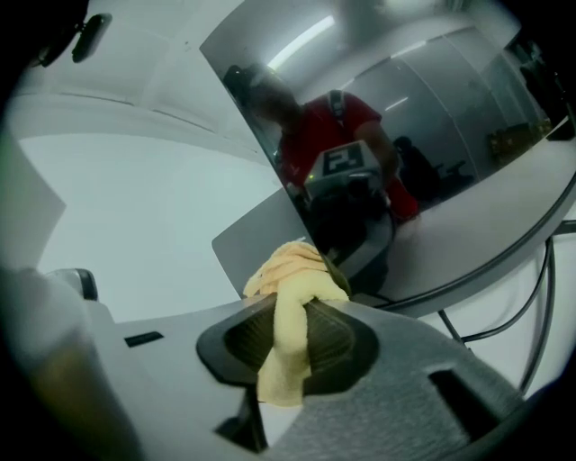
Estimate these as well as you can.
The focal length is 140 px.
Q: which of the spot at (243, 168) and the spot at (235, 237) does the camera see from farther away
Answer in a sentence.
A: As for the spot at (243, 168) and the spot at (235, 237), the farther away is the spot at (243, 168).
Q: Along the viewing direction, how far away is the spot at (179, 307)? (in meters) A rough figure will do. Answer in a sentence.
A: The spot at (179, 307) sits 0.7 meters from the camera.
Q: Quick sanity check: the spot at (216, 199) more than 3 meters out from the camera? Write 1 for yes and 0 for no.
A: 0
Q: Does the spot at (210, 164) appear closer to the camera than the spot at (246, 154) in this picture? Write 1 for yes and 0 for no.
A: 1
